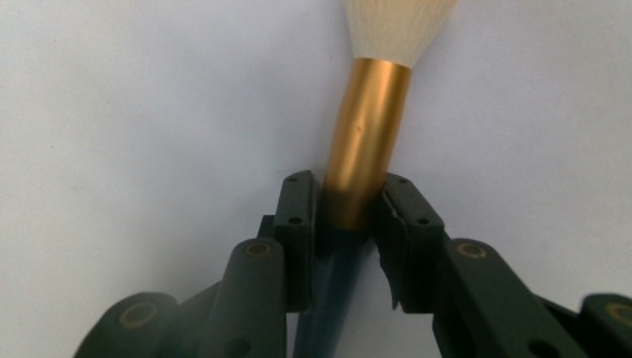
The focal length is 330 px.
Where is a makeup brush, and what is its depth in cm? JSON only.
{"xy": [394, 26], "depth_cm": 6.9}
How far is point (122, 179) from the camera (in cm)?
11.0
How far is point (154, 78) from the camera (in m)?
0.10
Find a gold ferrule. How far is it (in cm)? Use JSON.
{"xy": [371, 108], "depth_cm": 7.4}
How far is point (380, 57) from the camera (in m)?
0.07
